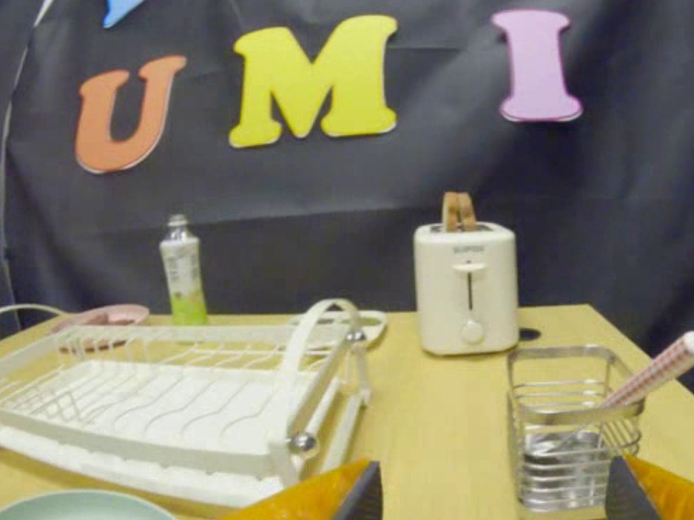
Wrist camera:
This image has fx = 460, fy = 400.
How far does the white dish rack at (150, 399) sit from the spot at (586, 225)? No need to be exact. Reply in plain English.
~82 centimetres
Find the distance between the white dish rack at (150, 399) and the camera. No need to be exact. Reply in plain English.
Its depth is about 44 centimetres.
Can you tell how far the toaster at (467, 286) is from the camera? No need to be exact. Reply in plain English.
Close to 52 centimetres.
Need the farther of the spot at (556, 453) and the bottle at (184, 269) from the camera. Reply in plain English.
Looks like the bottle at (184, 269).
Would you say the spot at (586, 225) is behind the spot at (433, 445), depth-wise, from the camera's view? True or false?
True
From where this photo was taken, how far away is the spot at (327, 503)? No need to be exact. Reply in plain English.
The camera is 11 centimetres from the spot at (327, 503).
